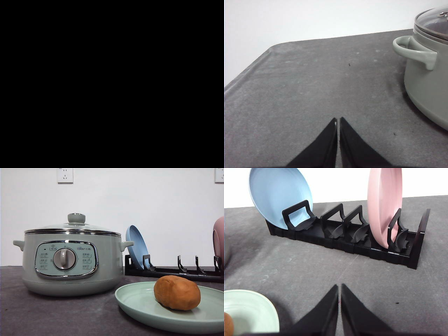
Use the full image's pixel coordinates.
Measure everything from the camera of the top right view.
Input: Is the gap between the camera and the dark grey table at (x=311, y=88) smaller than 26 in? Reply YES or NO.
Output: YES.
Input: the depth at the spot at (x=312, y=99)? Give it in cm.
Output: 35.6 cm.
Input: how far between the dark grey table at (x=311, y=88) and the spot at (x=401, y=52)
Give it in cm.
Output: 24.1 cm.
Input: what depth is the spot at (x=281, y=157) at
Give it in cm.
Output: 24.2 cm.
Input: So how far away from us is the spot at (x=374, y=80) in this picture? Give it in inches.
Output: 15.4 in.
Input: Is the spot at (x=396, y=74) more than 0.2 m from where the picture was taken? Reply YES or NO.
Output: YES.
